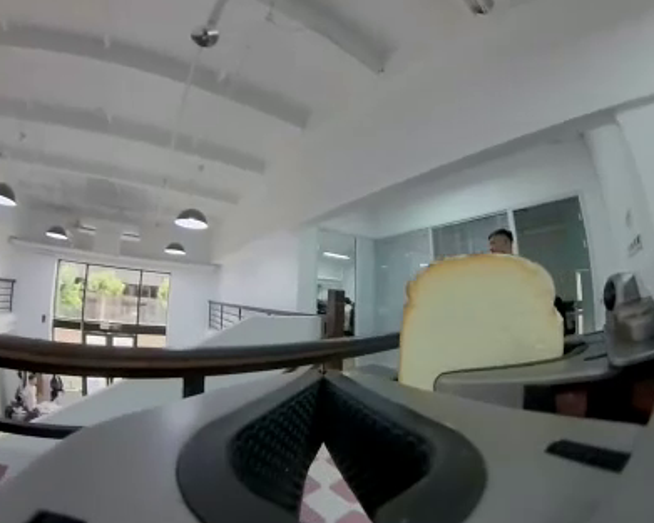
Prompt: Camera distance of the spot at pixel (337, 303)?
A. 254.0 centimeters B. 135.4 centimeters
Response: A

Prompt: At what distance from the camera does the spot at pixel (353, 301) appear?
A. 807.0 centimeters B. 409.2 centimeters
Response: B

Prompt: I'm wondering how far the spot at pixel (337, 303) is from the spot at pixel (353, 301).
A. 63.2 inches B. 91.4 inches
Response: A

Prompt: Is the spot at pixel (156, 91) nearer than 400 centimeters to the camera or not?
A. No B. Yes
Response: B

